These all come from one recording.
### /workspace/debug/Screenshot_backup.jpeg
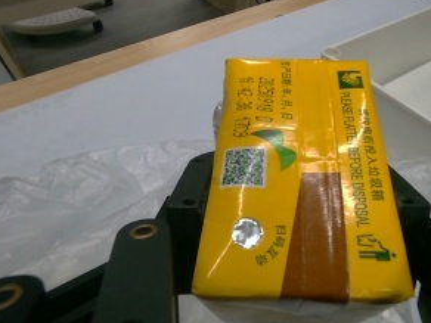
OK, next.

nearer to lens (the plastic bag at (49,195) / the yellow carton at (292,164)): the yellow carton
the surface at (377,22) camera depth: 507 mm
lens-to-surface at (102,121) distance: 384 mm
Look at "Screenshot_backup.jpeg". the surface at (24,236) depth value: 278 mm
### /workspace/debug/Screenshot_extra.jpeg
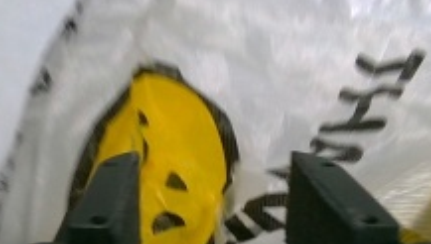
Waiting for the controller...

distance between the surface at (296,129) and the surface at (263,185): 42 mm
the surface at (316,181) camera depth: 90 mm
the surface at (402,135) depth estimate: 230 mm
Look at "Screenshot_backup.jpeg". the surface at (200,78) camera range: 428 mm
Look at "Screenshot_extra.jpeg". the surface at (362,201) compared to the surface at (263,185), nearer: the surface at (362,201)
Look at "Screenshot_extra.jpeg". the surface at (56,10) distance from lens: 279 mm
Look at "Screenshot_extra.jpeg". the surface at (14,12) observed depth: 273 mm
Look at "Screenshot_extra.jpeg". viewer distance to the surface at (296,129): 224 mm
